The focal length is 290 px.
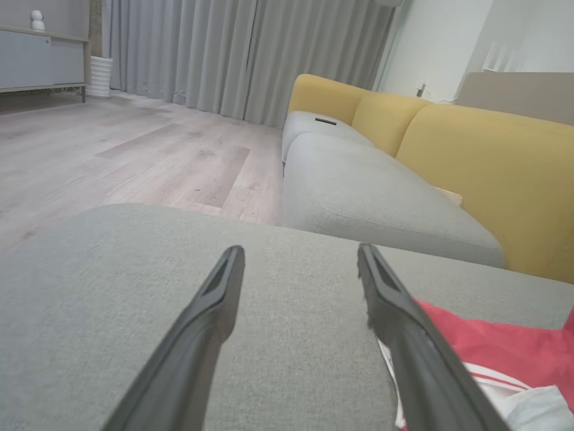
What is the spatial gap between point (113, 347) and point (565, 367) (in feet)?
1.42

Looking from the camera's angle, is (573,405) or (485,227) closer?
(573,405)

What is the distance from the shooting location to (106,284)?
28.0cm

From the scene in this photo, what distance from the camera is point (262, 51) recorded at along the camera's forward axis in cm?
343.1

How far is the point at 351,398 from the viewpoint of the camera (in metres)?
0.22

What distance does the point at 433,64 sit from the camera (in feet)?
7.00

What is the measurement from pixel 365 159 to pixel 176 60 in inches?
125.85

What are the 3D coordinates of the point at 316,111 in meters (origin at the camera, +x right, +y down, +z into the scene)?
(0.289, -1.010, 2.855)

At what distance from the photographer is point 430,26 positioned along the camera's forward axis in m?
2.30

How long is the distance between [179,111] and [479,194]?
3161 mm

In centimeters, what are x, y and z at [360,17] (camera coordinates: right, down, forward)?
(83.3, -223.5, 329.3)

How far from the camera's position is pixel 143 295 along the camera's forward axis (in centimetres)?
27.5

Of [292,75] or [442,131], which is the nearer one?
[442,131]

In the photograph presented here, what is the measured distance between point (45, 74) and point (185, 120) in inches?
42.80

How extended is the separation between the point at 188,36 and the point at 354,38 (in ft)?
6.20

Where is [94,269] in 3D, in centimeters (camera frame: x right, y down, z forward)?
(-19.7, 5.5, 29.9)

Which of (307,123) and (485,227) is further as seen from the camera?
(307,123)

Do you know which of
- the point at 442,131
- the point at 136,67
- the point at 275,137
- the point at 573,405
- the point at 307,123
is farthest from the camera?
the point at 136,67

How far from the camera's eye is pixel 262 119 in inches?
147.35

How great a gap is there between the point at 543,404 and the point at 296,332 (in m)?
0.20

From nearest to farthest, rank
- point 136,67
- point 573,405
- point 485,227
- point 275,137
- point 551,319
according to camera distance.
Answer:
point 573,405 → point 551,319 → point 485,227 → point 275,137 → point 136,67

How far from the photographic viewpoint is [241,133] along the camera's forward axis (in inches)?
115.65

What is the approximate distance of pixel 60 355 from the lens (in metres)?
0.21
